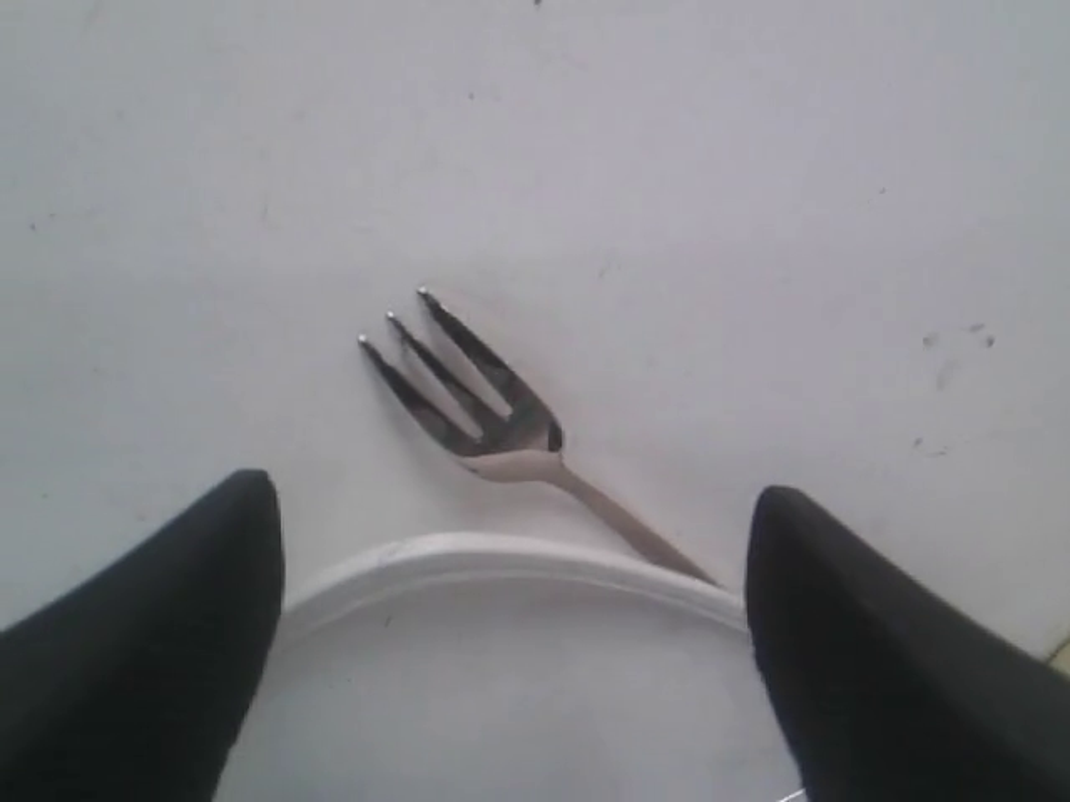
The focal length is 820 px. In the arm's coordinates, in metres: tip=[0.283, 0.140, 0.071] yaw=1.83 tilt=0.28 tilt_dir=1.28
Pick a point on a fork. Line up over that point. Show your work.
Fork: pixel (519, 446)
Spot straight below the gripper: (453, 362)
Error right in the picture ≈ 0.015 m
Error up in the picture ≈ -0.022 m
Picture right, in the arm's axes = (cos(yaw), sin(yaw)) = (cos(1.83), sin(1.83)) = (-0.256, 0.967)
Picture up, in the arm's axes = (-sin(yaw), cos(yaw)) = (-0.967, -0.256)
Move = error right * picture right + error up * picture up = 0.015 * (-0.256, 0.967) + (-0.022) * (-0.967, -0.256) = (0.017, 0.020) m
Target = tip + move = (0.283, 0.140) + (0.017, 0.020) = (0.300, 0.160) m
Length of the move = sqrt(0.017^2 + 0.020^2) = 0.026 m
Lined up before the move (within 0.02 m)? 0.026 >= 0.02, so no
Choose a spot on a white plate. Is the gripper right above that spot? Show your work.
White plate: pixel (455, 667)
Spot straight below the gripper: (453, 362)
Error right in the picture ≈ -0.001 m
Error up in the picture ≈ -0.089 m
Picture right, in the arm's axes = (cos(yaw), sin(yaw)) = (cos(1.83), sin(1.83)) = (-0.256, 0.967)
Picture up, in the arm's axes = (-sin(yaw), cos(yaw)) = (-0.967, -0.256)
Move = error right * picture right + error up * picture up = -0.001 * (-0.256, 0.967) + (-0.089) * (-0.967, -0.256) = (0.086, 0.022) m
Target = tip + move = (0.283, 0.140) + (0.086, 0.022) = (0.369, 0.162) m
Length of the move = sqrt(0.086^2 + 0.022^2) = 0.089 m
Lined up (within 0.02 m)? 0.089 >= 0.02, so no
